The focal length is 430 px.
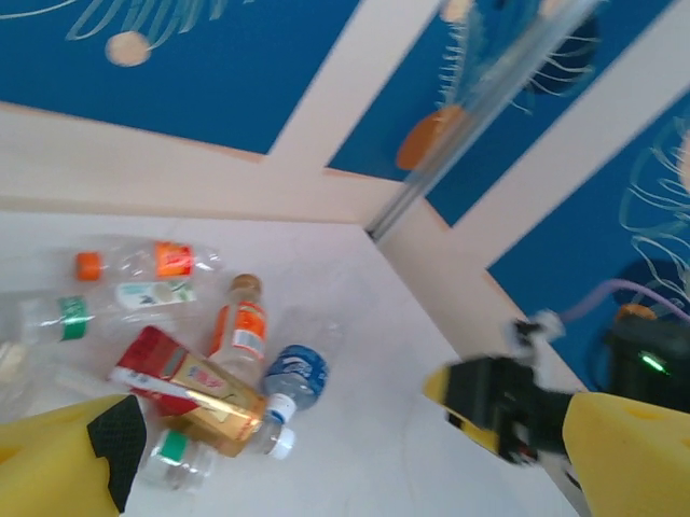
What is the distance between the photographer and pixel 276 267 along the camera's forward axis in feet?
2.188

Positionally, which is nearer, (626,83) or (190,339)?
(190,339)

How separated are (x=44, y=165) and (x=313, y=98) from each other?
0.333 m

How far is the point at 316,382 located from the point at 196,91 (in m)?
0.359

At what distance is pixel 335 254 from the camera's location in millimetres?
798

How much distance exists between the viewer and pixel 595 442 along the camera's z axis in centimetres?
8.3

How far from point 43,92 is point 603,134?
2.579 ft

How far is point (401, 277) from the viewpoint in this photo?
967 millimetres

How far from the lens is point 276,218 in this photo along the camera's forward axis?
2.486 ft

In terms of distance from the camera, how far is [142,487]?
35.5cm

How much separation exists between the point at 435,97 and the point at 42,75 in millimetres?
570

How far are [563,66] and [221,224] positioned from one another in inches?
25.60

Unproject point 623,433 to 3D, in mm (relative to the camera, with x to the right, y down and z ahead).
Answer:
(50, 31, 75)

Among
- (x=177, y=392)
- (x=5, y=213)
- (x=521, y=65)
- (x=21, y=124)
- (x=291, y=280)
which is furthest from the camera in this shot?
(x=521, y=65)

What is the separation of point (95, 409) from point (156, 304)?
0.365m

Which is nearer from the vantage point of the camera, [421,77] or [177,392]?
[177,392]

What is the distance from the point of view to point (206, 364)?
0.397 meters

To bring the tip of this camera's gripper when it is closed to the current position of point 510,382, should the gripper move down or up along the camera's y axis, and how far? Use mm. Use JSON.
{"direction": "down", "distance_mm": 74}

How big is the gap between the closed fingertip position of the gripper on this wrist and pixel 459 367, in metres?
0.306

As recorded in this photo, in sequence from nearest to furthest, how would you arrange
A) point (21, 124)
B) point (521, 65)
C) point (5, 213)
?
point (21, 124)
point (5, 213)
point (521, 65)

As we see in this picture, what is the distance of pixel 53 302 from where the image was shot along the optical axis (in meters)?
0.373

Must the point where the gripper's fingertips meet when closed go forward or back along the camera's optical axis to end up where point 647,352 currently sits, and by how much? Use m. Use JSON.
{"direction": "forward", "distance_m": 0.220}

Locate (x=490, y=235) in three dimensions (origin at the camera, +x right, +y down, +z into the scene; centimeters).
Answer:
(28.5, -4.5, 83.6)

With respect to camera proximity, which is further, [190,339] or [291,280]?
[291,280]

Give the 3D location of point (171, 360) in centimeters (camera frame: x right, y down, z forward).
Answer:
(-15.6, 9.2, 37.9)

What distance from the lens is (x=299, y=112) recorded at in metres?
0.594

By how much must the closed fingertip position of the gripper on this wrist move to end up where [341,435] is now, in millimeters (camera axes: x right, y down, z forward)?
(-7, 182, 421)
